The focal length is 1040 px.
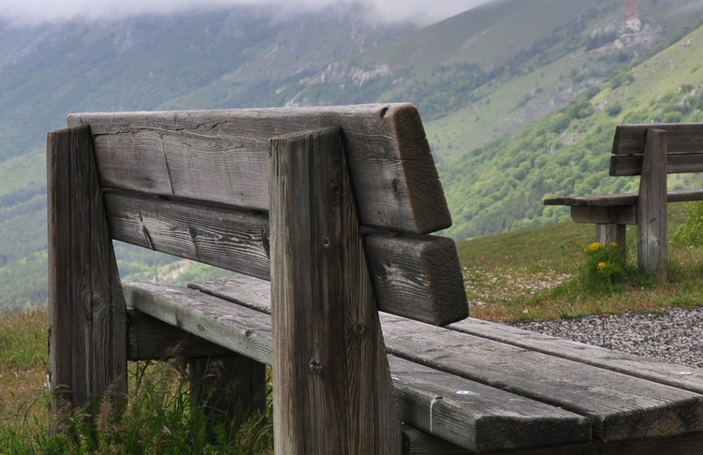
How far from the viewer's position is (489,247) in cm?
2863

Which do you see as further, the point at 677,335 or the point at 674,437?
the point at 677,335

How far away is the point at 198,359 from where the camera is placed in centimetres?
408

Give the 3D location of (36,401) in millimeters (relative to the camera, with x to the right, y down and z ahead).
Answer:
(-1236, 680, 4281)

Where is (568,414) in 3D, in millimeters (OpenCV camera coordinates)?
(473, 404, 2248)

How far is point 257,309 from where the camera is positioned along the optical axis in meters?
3.58

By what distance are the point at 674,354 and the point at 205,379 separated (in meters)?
3.91

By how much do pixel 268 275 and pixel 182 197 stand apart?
2.02 ft

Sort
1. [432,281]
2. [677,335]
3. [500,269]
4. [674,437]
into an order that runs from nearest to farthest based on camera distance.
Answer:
[432,281] → [674,437] → [677,335] → [500,269]

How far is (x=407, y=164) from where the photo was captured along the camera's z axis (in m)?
2.00

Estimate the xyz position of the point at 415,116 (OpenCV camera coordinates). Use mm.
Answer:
(127, -219, 2031)

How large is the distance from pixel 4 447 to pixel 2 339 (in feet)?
15.6

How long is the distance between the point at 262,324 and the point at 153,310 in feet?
3.13

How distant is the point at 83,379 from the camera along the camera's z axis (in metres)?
3.82

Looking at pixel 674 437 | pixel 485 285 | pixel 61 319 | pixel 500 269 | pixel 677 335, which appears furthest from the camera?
pixel 500 269

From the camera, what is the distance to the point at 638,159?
30.9 ft

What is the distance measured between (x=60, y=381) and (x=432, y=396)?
1904 mm

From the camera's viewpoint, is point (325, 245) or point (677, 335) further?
point (677, 335)

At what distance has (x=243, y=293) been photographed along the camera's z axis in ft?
13.1

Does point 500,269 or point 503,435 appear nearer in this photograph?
point 503,435

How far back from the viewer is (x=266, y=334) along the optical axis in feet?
9.82

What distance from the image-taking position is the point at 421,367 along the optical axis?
2.84 metres

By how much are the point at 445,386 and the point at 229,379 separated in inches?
65.9
